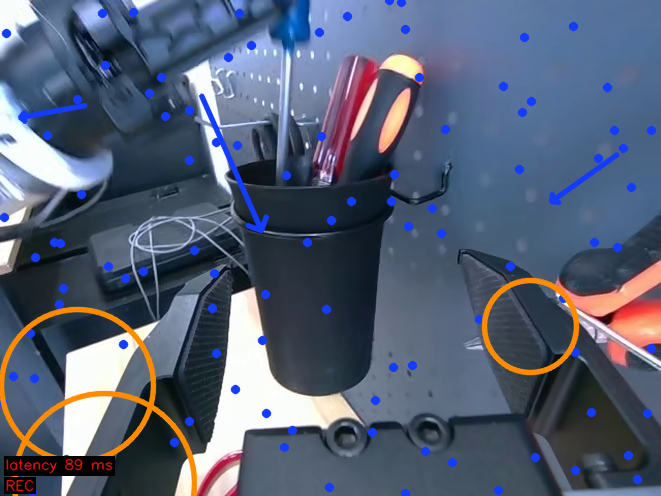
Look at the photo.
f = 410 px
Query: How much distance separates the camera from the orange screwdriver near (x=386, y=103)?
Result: 202 millimeters
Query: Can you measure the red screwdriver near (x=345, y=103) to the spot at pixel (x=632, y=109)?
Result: 129 millimeters
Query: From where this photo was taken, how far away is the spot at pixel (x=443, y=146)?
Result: 219 millimeters
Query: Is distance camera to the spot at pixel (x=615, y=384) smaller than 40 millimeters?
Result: no
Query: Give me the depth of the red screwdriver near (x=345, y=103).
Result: 220 millimeters
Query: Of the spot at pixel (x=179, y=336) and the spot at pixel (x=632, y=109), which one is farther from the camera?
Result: the spot at pixel (x=632, y=109)
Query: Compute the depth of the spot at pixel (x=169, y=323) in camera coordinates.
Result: 95 millimeters
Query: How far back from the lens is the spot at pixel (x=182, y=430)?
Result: 85 millimeters
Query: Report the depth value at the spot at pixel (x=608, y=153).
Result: 149 millimeters
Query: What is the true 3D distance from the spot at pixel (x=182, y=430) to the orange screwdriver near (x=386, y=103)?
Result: 172 millimeters
